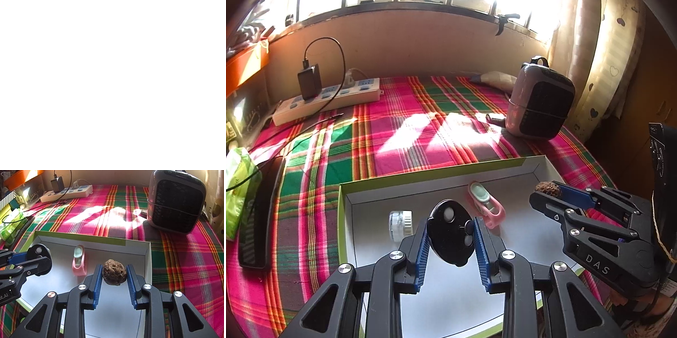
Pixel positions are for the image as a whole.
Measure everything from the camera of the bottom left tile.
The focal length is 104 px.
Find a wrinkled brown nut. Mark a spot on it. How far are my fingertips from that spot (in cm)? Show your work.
Where the fingertips would meet: at (114, 269), depth ~ 12.9 cm
Wrinkled brown nut: at (114, 274), depth ~ 10.2 cm
Forward = object depth - fingertip depth = 10.2 - 12.9 = -2.7 cm
Right of the fingertips ~ 0.0 cm
Down from the fingertips ~ -0.2 cm
Total distance = sqrt(forward**2 + right**2 + down**2) = sqrt((-2.7)**2 + 0.0**2 + (-0.2)**2) = 2.7 cm
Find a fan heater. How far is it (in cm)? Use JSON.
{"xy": [176, 202], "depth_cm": 15.3}
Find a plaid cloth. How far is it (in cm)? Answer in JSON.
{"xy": [189, 262], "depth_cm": 15.8}
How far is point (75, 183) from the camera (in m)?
0.358
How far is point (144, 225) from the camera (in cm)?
22.8
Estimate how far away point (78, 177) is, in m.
0.447
